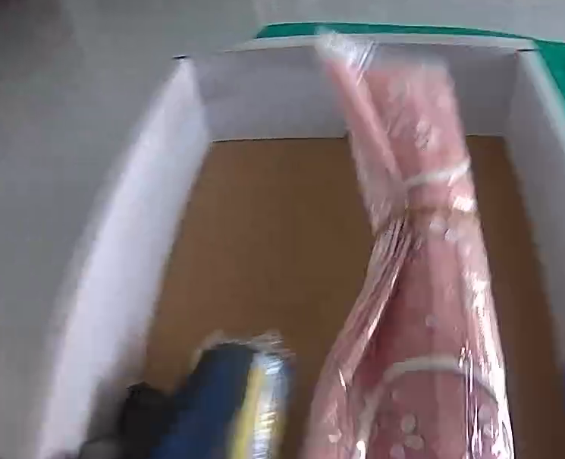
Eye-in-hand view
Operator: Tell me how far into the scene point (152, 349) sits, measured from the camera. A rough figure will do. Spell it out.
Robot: thirty-four centimetres
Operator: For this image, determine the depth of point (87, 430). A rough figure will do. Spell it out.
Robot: twenty-five centimetres
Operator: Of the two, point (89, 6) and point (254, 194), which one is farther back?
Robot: point (89, 6)
